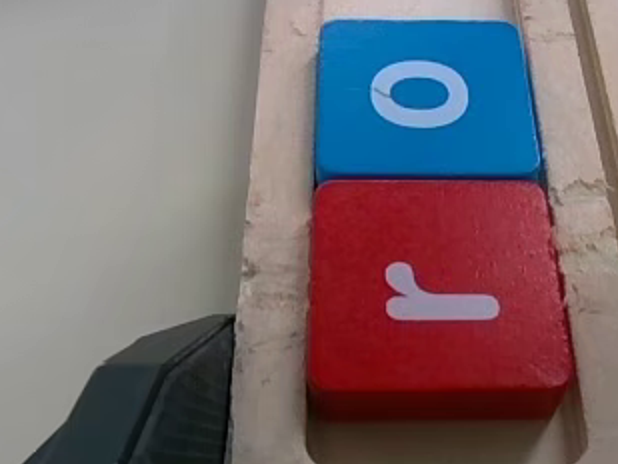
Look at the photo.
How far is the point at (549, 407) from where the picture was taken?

It's 8.8 centimeters away.

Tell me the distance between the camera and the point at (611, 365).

I'd estimate 8.9 centimeters.

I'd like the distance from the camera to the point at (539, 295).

That's 9.3 centimeters.

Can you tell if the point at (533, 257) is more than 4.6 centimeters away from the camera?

yes

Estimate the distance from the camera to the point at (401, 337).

Depth: 9.1 centimeters.

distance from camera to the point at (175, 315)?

Around 11.0 centimeters.

